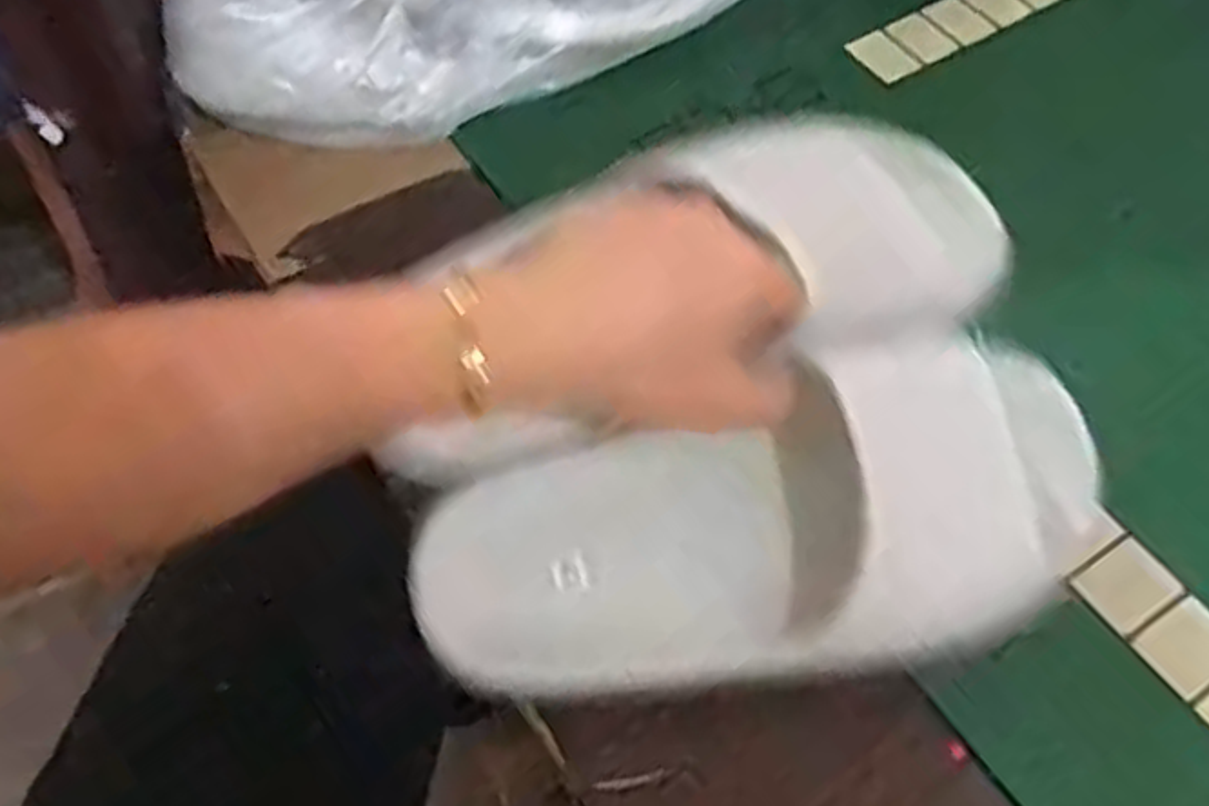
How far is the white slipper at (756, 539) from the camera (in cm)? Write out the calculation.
Edges: (409, 596), (1099, 457)
Physical size across the line of sight ≈ 26.4 cm
Apparent size = √((1099 - 409)² + (596 - 457)²) = 704 px
Focal length ≈ 1180 px
Depth = focal length · physical size / apparent size = 1180 · 26.4 / 704 = 44.2 cm
